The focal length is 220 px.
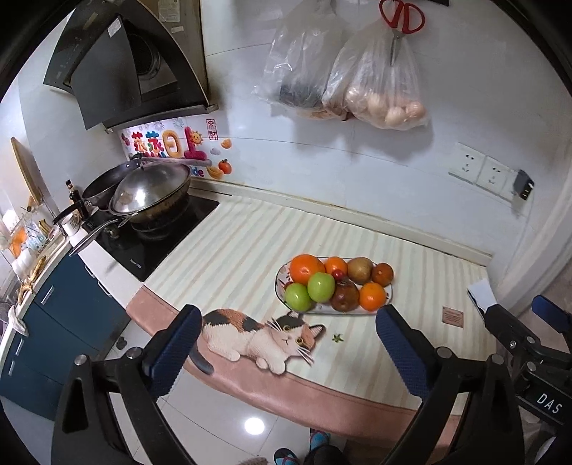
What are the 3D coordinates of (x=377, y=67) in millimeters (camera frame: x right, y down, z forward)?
(175, -339, 296)

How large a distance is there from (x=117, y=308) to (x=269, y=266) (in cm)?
125.6

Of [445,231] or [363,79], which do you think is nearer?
[363,79]

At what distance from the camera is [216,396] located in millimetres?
916

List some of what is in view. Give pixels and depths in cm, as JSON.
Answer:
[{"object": "black cooktop", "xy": [154, 243], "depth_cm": 63.7}, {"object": "oval white plate", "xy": [390, 298], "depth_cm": 45.2}, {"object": "brown kiwi", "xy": [359, 270], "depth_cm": 47.2}]

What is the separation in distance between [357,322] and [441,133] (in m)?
0.488

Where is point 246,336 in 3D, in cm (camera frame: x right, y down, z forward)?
(-8.7, 20.0, 43.3)

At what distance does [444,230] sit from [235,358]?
66.1cm

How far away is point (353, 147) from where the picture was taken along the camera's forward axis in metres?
0.516

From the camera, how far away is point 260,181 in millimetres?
733

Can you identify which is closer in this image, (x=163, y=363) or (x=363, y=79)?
(x=163, y=363)

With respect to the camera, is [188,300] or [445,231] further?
[445,231]

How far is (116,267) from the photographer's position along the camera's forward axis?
0.568 meters

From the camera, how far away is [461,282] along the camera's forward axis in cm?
48.6

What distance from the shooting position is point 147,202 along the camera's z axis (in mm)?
536

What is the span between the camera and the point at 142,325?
442mm

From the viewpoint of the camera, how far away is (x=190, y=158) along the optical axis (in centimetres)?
78.9

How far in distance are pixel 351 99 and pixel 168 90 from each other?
0.553 m
